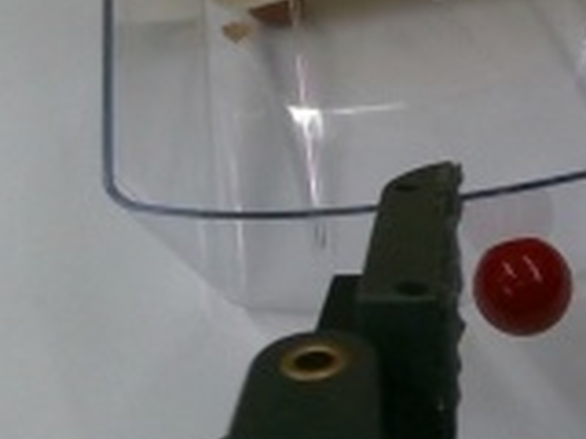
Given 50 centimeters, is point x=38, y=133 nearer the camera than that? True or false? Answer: true
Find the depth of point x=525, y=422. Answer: 15.1 centimeters
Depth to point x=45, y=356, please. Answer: 18.8 centimeters
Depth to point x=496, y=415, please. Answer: 15.4 centimeters
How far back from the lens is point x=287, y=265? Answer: 14.7 centimeters
